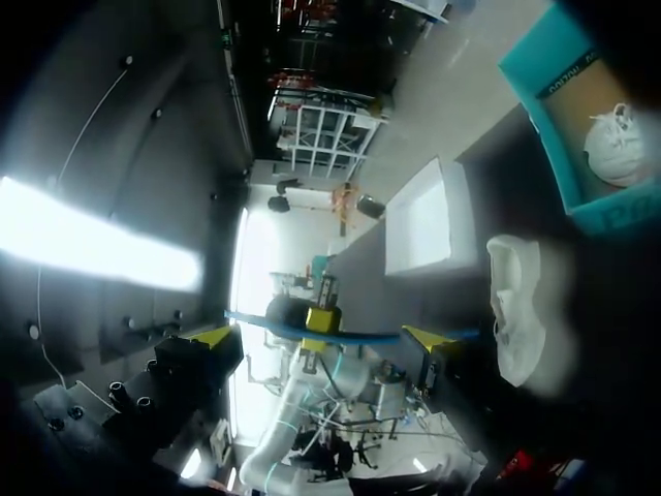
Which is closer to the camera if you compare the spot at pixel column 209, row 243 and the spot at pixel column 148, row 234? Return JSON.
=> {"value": "spot at pixel column 148, row 234"}
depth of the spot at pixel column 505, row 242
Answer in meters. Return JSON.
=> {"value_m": 0.28}
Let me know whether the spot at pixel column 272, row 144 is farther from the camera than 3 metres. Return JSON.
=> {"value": true}
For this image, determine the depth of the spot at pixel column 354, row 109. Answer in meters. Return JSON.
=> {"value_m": 2.92}
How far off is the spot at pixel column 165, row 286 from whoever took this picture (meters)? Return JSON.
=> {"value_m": 3.00}
